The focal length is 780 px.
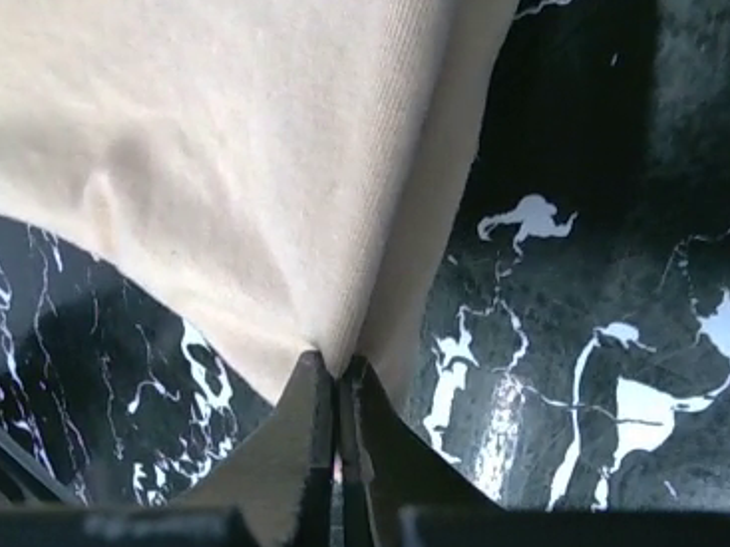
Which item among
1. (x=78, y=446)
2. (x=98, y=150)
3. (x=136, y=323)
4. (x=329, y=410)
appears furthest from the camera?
(x=78, y=446)

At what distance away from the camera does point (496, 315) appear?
181 mm

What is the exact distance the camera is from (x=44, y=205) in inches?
9.04

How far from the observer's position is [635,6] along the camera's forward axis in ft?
0.434

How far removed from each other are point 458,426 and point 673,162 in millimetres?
94

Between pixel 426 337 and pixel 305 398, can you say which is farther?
pixel 426 337

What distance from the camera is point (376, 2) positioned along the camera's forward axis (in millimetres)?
135

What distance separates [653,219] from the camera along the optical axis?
147mm

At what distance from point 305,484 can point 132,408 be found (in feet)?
0.885

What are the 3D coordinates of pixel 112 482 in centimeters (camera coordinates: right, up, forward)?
(-12.7, -10.5, 38.9)

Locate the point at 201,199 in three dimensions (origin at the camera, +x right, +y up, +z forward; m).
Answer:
(-0.039, 0.017, 0.184)

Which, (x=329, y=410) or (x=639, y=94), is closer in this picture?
(x=329, y=410)

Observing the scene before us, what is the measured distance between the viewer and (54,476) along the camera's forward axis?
1.464ft

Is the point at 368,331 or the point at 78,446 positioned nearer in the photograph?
the point at 368,331

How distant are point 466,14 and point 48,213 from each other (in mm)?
149

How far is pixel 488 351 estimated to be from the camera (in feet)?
0.617

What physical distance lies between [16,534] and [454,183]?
12.6 centimetres

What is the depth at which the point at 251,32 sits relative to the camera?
0.165 m

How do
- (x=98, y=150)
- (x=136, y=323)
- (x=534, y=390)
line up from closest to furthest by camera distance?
(x=534, y=390), (x=98, y=150), (x=136, y=323)

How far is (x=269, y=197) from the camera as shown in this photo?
0.161m

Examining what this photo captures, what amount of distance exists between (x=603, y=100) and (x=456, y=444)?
4.09 inches

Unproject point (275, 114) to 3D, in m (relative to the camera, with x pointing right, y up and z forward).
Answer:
(-0.019, 0.033, 0.160)

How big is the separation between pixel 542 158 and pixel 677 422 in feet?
0.203
